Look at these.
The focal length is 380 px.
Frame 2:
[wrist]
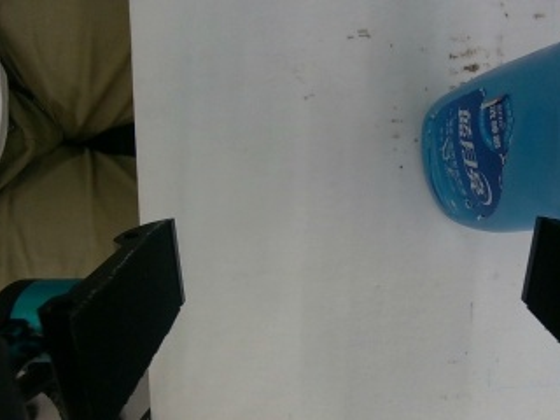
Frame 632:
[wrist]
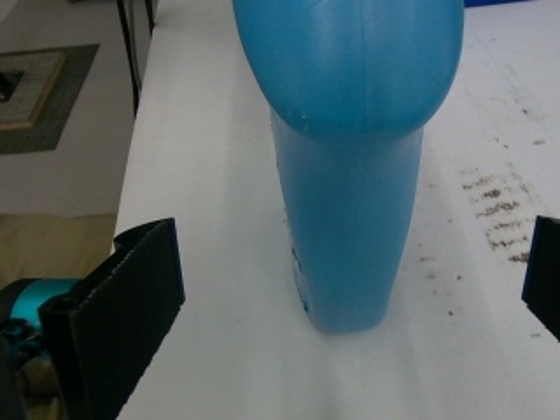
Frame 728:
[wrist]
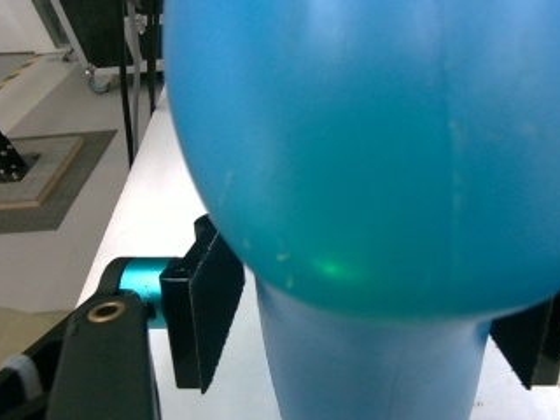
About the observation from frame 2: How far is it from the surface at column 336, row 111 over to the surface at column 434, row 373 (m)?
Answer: 0.200 meters
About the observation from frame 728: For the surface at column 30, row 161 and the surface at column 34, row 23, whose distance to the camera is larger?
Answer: The surface at column 34, row 23
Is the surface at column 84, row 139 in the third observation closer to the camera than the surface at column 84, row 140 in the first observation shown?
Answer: No
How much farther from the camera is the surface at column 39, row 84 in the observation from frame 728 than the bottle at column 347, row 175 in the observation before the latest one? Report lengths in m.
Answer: 1.976 meters
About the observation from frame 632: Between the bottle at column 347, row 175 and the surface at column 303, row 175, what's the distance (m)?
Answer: 0.012 meters
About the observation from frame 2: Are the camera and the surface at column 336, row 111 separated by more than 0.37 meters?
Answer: No
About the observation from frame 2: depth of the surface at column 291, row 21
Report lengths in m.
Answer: 0.262 meters
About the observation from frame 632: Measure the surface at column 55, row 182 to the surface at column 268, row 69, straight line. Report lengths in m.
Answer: 1.238 meters
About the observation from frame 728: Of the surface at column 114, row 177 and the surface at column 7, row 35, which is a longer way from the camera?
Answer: The surface at column 7, row 35
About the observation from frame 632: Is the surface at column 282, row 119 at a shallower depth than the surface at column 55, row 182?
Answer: Yes
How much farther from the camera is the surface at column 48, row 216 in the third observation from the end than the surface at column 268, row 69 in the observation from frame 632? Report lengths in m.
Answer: 0.323 meters
